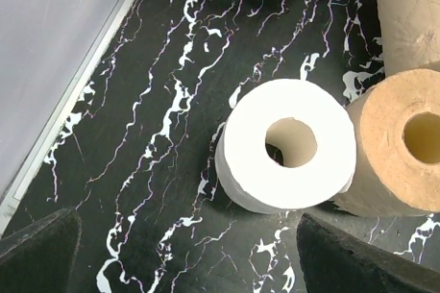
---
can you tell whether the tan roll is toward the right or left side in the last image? right
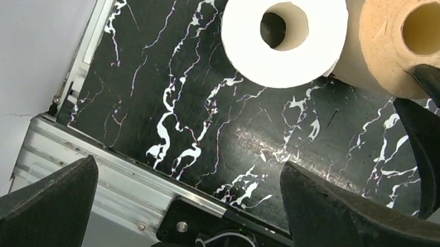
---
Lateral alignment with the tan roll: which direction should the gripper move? right
